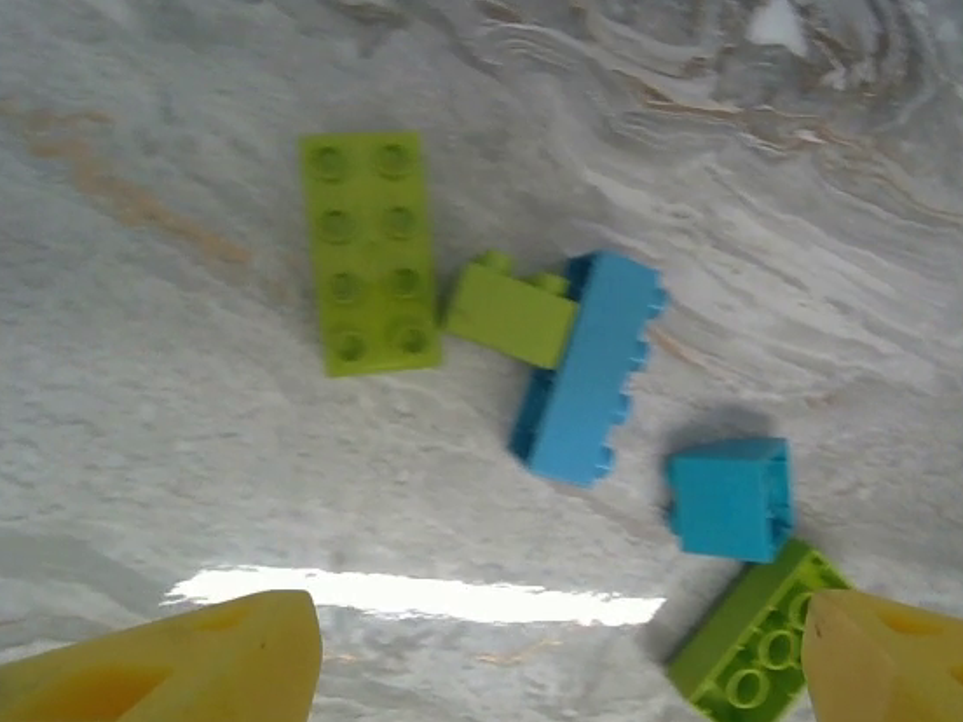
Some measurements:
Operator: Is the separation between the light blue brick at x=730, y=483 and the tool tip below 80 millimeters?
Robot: No
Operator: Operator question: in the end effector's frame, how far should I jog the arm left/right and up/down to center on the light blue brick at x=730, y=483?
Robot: 52 millimeters right; 49 millimeters down
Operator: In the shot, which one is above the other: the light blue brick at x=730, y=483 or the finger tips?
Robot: The light blue brick at x=730, y=483
